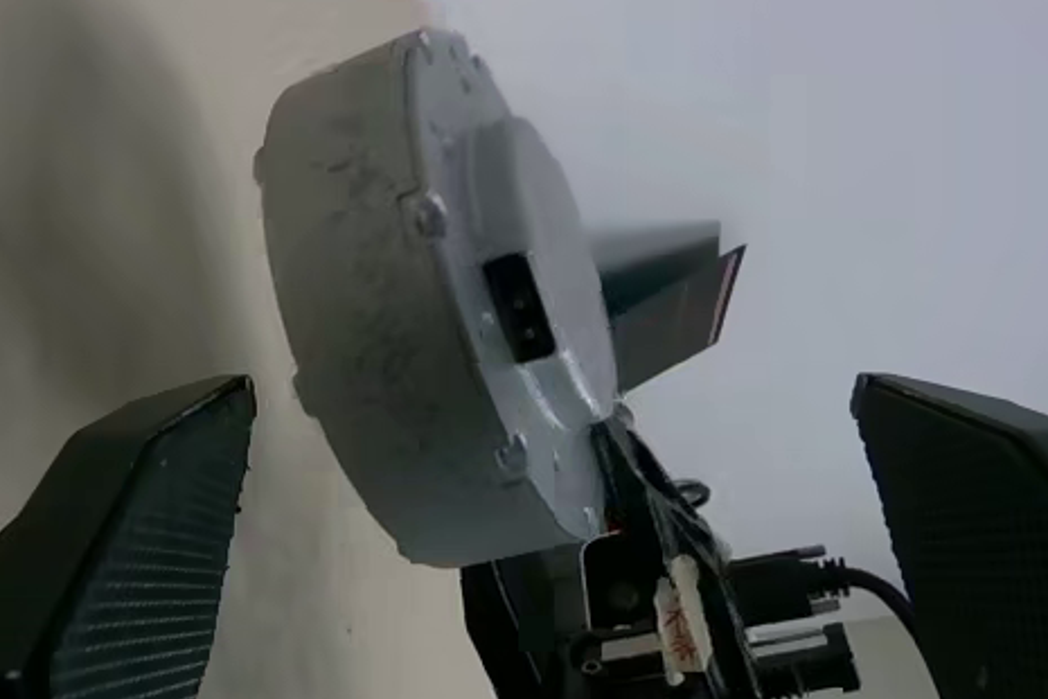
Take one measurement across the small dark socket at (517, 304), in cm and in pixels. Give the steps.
Actual size ≈ 1.3 cm
Endpoints: (502, 258), (536, 359)
Size in pixels = √((536 - 502)² + (359 - 258)²) = 107 px
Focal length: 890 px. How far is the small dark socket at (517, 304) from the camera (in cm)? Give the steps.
Distance from the camera = focal length · actual size / size in pixels = 890 · 1.3 / 107 = 10.8 cm
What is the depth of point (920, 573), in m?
0.09
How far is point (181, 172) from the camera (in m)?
0.21
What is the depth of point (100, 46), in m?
0.18
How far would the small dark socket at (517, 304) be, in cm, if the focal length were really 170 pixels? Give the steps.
Distance from the camera = focal length · actual size / size in pixels = 170 · 1.3 / 107 = 2.1 cm
